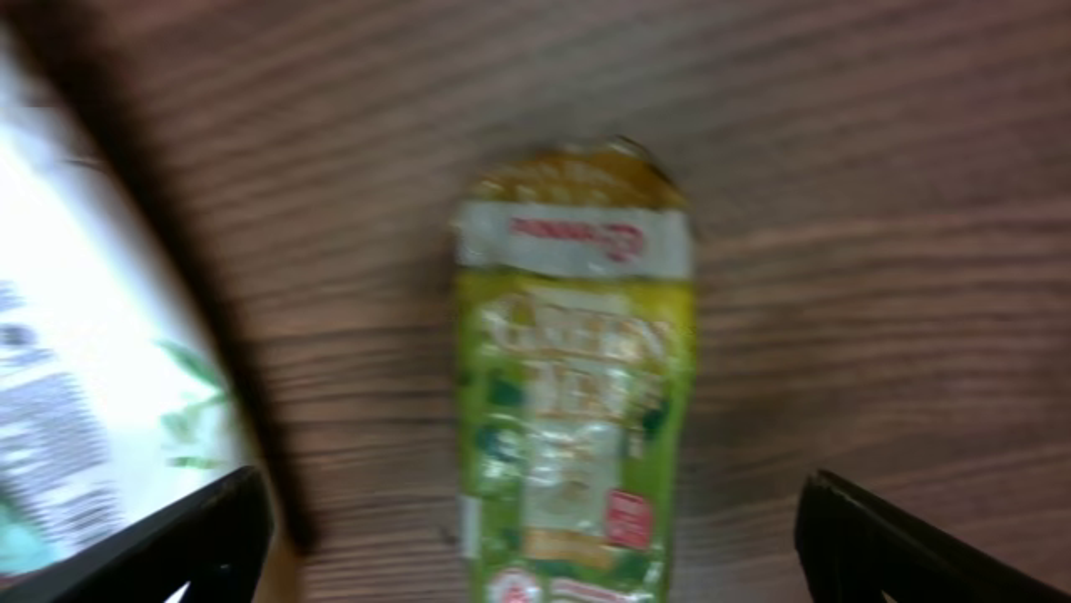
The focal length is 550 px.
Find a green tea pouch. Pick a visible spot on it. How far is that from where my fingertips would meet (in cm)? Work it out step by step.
Where the fingertips would meet: at (529, 498), depth ≈ 9.5 cm
Green tea pouch: at (574, 240), depth ≈ 12.6 cm
Ahead = object depth - fingertip depth = 12.6 - 9.5 = 3.1 cm
Right of the fingertips ≈ 1.0 cm
Down from the fingertips ≈ -4.8 cm
Distance = sqrt(ahead^2 + right^2 + down^2) = sqrt(3.1^2 + 1.0^2 + (-4.8)^2) = 5.8 cm
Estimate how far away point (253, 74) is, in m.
0.161
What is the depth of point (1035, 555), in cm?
17.4
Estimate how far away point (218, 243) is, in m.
0.173
